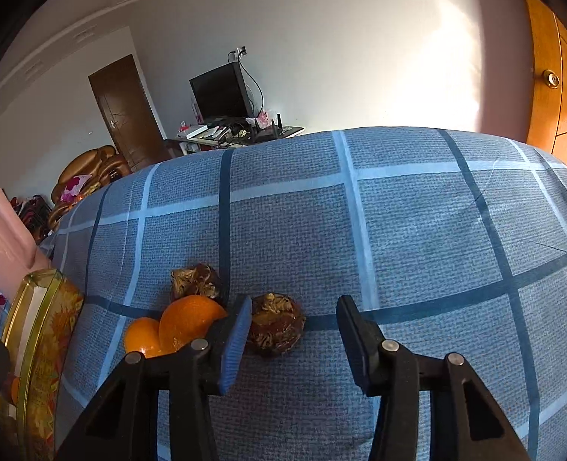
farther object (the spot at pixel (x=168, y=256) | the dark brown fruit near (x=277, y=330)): The spot at pixel (x=168, y=256).
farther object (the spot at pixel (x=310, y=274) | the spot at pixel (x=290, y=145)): The spot at pixel (x=290, y=145).
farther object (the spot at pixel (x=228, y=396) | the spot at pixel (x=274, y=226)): The spot at pixel (x=274, y=226).
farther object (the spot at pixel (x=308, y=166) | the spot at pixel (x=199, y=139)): The spot at pixel (x=199, y=139).
